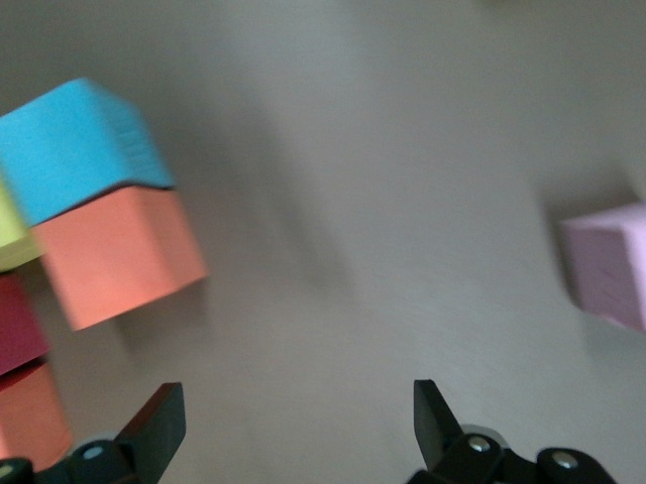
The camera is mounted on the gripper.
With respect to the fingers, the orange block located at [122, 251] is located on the left.
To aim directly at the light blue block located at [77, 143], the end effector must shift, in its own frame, up.
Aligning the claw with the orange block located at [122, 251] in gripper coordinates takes 10.0 centimeters to the left and 4.9 centimeters up.
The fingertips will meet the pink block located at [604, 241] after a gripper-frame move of 17.0 centimeters to the right, 5.4 centimeters up and 6.2 centimeters forward.
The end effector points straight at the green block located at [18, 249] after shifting 17.3 centimeters to the left and 4.8 centimeters up.
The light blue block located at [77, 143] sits 17.5 centimeters from the gripper's fingertips.
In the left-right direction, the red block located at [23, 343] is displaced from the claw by 19.4 centimeters to the left.
